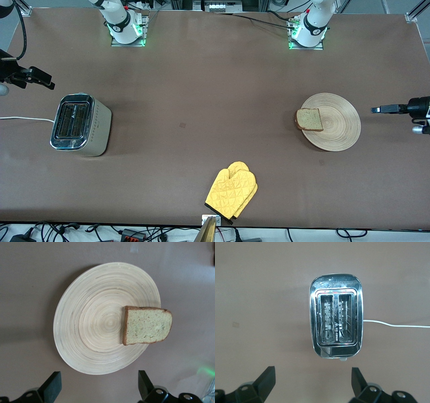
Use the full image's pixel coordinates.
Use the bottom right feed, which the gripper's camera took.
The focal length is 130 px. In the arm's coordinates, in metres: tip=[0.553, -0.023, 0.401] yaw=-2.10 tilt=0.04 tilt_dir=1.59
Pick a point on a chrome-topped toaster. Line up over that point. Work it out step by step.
Chrome-topped toaster: pixel (335, 320)
Going straight down, the gripper lands at: (321, 332)
Error right in the picture ≈ 0.042 m
Error up in the picture ≈ 0.036 m
Picture right, in the arm's axes = (cos(yaw), sin(yaw)) = (cos(-2.10), sin(-2.10)) = (-0.505, -0.863)
Picture up, in the arm's axes = (-sin(yaw), cos(yaw)) = (0.863, -0.505)
Move = error right × picture right + error up × picture up = 0.042 × (-0.505, -0.863) + 0.036 × (0.863, -0.505) = (0.010, -0.054) m
Target = tip + move = (0.553, -0.023) + (0.010, -0.054) = (0.563, -0.077) m
Distance to move = √(0.010² + (-0.054)²) = 0.055 m
Lined up before moving (within 0.02 m)? 0.055 ≥ 0.02, so no
